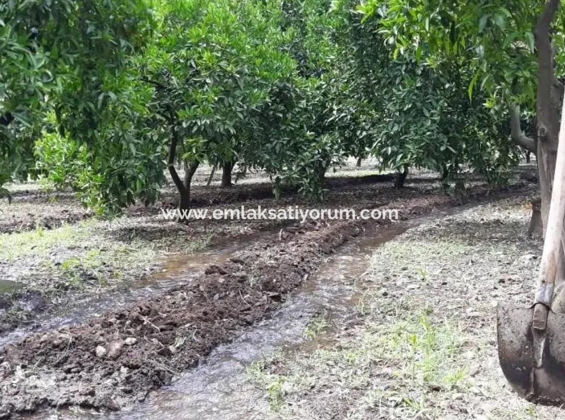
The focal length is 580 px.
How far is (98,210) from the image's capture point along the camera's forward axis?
34.7 ft

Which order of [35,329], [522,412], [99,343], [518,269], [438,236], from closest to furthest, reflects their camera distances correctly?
[522,412], [99,343], [35,329], [518,269], [438,236]

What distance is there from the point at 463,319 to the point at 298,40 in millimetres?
11809

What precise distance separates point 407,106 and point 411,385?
270 inches

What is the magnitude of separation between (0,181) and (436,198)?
462 inches

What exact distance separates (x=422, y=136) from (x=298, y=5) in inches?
323

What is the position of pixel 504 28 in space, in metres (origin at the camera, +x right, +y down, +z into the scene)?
(1.42, -1.15, 3.72)

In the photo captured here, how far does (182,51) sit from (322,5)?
6657 millimetres

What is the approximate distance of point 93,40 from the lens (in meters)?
5.32

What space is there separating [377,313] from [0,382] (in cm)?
349

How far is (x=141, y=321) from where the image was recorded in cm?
565

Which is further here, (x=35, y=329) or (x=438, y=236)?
(x=438, y=236)

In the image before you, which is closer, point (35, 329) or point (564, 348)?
point (564, 348)

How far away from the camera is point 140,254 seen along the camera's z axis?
9.50 meters

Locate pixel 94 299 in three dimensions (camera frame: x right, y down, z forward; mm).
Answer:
(-2289, 1089, 7079)

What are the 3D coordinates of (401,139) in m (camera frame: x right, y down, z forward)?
(2.12, -1.25, 10.39)

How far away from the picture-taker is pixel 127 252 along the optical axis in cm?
962

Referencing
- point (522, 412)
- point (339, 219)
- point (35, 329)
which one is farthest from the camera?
point (339, 219)

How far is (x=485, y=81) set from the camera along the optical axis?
13.9ft

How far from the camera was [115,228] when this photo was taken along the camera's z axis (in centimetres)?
1182

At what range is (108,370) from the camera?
4.66 m

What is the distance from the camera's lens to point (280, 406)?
4.01m
